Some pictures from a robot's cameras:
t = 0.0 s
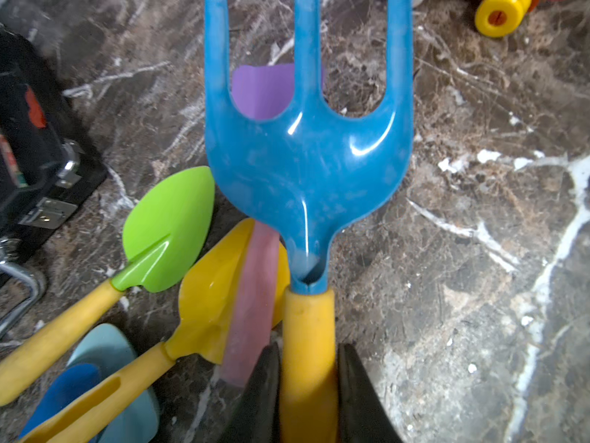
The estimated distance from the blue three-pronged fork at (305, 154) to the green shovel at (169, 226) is 16.6 centimeters.
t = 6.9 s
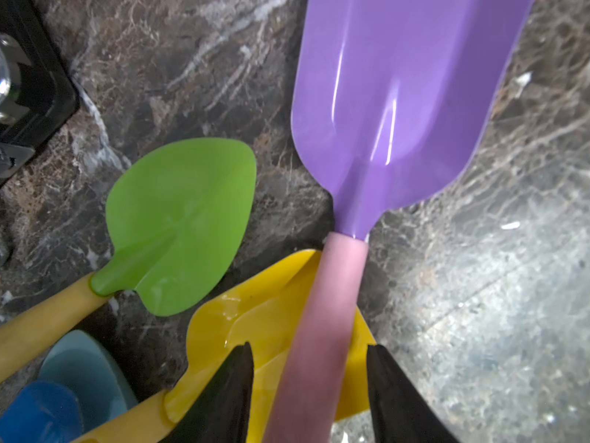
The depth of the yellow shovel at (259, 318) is 12.3 centimeters.
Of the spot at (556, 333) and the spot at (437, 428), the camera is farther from the spot at (556, 333).
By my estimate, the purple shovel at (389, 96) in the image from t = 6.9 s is 9.7 centimeters from the camera.
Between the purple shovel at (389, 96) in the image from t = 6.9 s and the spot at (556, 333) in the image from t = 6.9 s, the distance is 10.9 centimeters.
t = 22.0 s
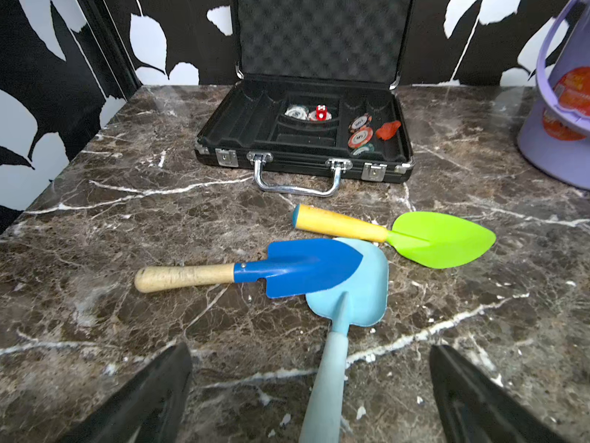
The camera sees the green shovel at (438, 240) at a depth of 26.9 centimeters.
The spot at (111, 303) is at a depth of 24.0 centimeters.
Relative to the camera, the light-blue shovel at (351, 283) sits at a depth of 22.8 centimeters.
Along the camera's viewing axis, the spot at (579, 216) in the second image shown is 8.7 centimeters out.
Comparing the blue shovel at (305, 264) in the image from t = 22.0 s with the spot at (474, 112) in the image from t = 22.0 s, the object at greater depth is the spot at (474, 112) in the image from t = 22.0 s.
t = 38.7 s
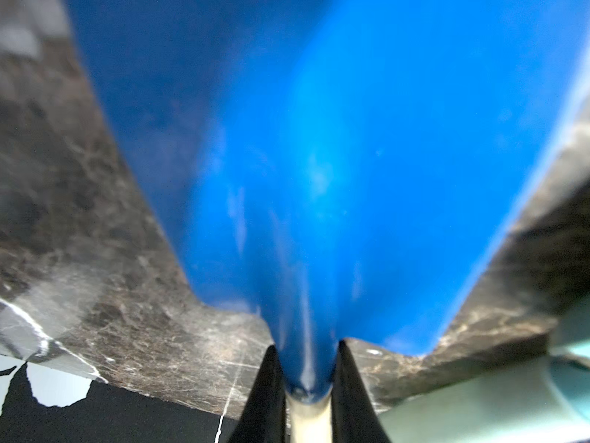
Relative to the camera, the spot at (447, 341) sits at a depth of 7.7 centimeters.
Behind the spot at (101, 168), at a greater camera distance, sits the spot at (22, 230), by 2.3 centimeters.
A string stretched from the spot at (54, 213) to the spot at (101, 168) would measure 2.8 centimeters.
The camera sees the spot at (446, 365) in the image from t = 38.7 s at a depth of 8.9 centimeters.
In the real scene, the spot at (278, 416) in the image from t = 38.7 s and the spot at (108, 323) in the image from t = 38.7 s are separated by 9.7 centimeters, point to point.
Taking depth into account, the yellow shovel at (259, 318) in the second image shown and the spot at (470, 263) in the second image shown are 9.7 centimeters apart.
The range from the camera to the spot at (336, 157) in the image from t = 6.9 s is 10.5 centimeters.
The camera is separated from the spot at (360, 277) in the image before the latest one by 23.1 centimeters.
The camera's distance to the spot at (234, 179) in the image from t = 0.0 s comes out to 8.1 centimeters.
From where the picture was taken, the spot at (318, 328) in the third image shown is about 21.8 centimeters away.
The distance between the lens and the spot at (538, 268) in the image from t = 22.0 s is 24.5 centimeters.
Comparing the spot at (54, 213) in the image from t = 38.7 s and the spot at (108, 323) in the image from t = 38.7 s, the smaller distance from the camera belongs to the spot at (54, 213) in the image from t = 38.7 s.
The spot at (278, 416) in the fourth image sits 7.5 centimeters from the camera.
